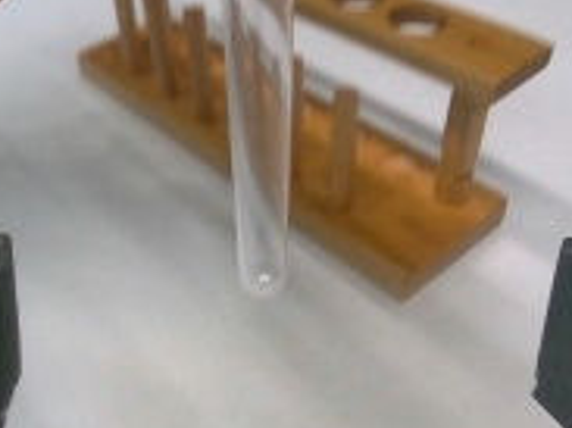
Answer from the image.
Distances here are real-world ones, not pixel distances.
<question>How far is pixel (x=467, y=123) from pixel (x=523, y=173)?</question>
<answer>around 8.1 centimetres</answer>
<question>what's the gap in depth from pixel (x=126, y=313) to pixel (x=523, y=173)</question>
<answer>around 6.5 centimetres</answer>
<question>Which of the two, pixel (x=467, y=123) or pixel (x=132, y=189), is further from the camera?</question>
<answer>pixel (x=132, y=189)</answer>
<question>What depth does the camera see pixel (x=498, y=301) at?</question>
<answer>around 27.4 centimetres</answer>
<question>What's the camera depth reading for pixel (x=364, y=189)?</question>
<answer>around 30.0 centimetres</answer>
